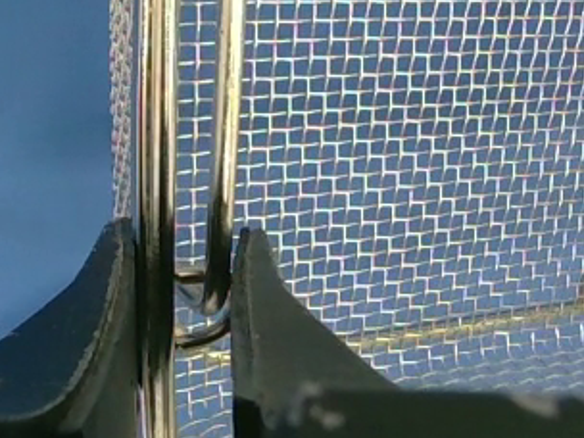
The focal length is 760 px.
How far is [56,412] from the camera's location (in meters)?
0.062

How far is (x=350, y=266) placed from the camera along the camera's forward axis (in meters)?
0.241

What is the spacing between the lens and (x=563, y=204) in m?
0.267

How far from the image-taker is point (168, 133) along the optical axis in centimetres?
12.8

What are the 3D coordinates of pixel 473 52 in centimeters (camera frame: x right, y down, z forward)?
(5.6, -5.2, 23.7)

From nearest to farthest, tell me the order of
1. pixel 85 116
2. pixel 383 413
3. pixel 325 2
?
pixel 383 413 → pixel 325 2 → pixel 85 116

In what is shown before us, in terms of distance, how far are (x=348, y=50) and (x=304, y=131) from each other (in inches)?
1.06

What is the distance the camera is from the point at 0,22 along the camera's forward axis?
0.840 feet

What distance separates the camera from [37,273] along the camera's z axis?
295 mm

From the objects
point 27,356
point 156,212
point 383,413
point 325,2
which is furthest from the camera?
point 325,2

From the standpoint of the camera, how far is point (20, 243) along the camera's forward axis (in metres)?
0.287

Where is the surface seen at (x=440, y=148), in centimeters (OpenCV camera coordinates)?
(4.7, -2.3, 24.3)

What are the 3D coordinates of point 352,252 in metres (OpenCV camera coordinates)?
(0.018, 0.010, 0.241)

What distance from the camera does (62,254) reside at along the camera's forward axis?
0.297 m

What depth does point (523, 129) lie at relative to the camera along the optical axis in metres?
0.252

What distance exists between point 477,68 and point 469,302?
7.8cm

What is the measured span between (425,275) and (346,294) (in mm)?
29

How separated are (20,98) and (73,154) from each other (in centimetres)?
3.0

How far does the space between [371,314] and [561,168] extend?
8.2 centimetres

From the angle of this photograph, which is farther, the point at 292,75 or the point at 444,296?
the point at 444,296

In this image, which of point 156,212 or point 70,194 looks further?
point 70,194

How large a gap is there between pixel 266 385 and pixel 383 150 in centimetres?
16.7

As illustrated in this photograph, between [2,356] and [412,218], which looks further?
[412,218]
